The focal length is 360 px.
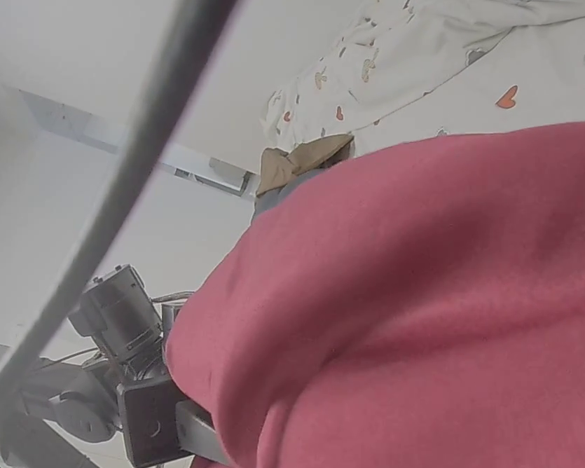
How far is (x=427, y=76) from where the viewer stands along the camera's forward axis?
0.613 m

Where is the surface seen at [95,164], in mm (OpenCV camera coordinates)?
(-1952, -698, 3441)

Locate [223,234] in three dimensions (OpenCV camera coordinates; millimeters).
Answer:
(-711, 2, 3789)

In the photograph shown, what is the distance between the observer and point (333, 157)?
0.920m

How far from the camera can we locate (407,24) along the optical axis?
1.963ft

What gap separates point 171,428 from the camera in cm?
19.3

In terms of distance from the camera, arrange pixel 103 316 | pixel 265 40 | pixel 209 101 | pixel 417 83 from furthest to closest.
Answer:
pixel 209 101 > pixel 265 40 > pixel 417 83 > pixel 103 316

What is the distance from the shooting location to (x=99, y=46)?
162.1 cm

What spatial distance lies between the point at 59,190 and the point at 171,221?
110.3cm

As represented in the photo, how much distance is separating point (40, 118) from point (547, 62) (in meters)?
4.240

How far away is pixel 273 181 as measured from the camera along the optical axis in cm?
95.6

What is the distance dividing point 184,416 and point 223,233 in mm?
3666

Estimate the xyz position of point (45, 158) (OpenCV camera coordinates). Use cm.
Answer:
(-239.0, -74.4, 321.2)

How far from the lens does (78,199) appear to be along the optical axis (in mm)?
3175

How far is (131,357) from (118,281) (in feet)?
0.189

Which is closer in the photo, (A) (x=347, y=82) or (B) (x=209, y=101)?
(A) (x=347, y=82)

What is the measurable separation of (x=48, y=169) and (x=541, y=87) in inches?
152.26

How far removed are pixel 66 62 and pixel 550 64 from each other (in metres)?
2.242

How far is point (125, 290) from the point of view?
0.871 ft

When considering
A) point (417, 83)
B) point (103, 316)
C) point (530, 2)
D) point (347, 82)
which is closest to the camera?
point (103, 316)

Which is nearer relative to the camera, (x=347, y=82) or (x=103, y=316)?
(x=103, y=316)

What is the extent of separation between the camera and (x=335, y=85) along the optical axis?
1.063 m

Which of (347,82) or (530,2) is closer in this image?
(530,2)
